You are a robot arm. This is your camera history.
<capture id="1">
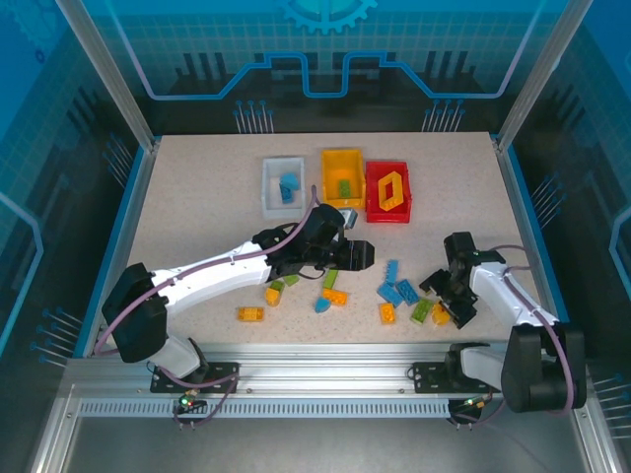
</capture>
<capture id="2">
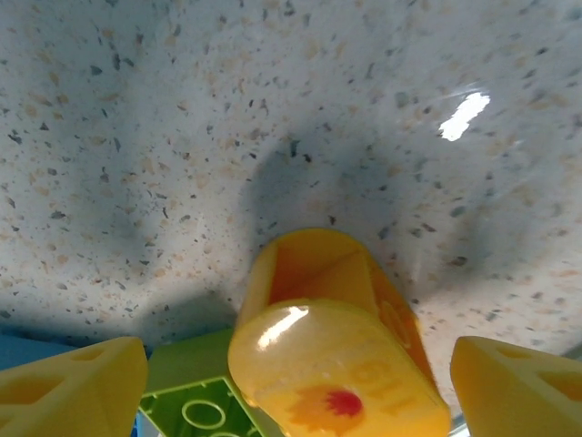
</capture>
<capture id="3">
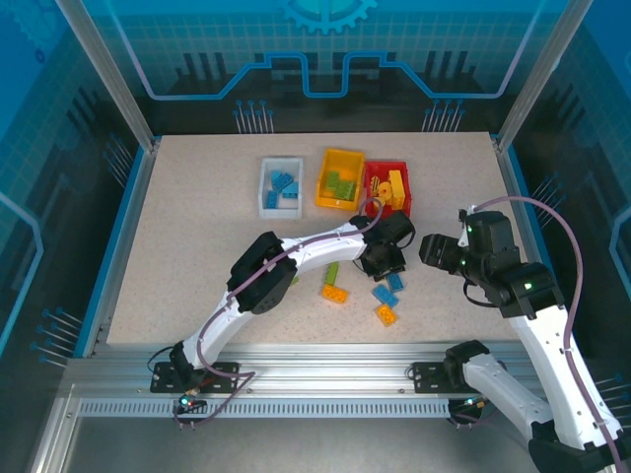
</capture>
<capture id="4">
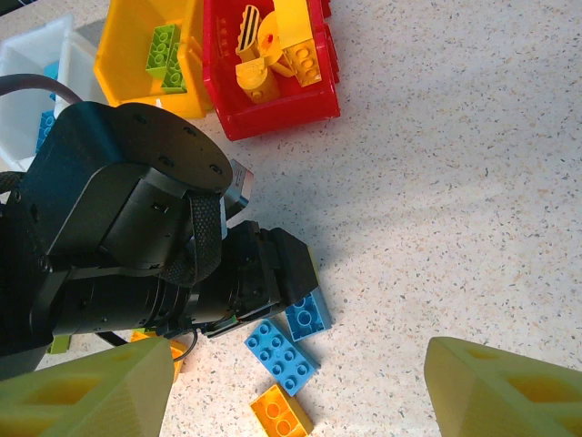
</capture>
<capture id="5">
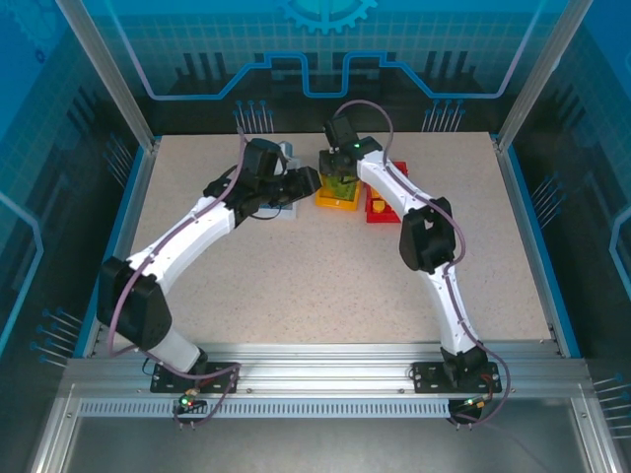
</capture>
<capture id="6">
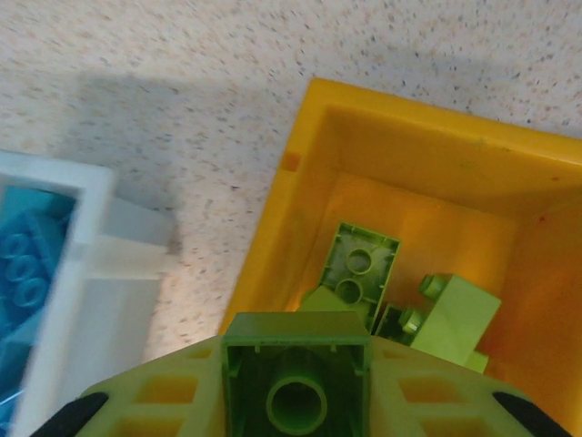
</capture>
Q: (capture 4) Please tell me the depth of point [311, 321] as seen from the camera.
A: Approximately 30.8 centimeters.
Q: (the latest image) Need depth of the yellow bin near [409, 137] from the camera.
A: Approximately 13.2 centimeters.
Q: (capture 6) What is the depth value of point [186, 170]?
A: Approximately 22.3 centimeters.
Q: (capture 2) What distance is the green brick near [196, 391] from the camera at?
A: Approximately 10.3 centimeters.
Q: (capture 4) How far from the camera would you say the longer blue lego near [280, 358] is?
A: Approximately 31.3 centimeters.
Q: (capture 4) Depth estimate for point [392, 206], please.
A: Approximately 33.1 centimeters.
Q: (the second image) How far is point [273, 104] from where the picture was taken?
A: Approximately 8.4 centimeters.
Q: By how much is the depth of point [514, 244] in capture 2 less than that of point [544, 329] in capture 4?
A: 17.6 centimeters.
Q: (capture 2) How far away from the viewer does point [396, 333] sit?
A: Approximately 8.3 centimeters.
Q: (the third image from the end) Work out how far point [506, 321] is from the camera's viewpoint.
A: Approximately 28.1 centimeters.
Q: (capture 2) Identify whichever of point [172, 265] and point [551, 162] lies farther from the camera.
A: Point [172, 265].
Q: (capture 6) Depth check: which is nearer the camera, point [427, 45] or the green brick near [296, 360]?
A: The green brick near [296, 360].
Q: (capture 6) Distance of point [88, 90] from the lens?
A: Approximately 24.8 centimeters.
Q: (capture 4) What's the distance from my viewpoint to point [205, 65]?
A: Approximately 34.0 centimeters.
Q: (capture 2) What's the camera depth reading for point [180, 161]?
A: Approximately 9.2 centimeters.
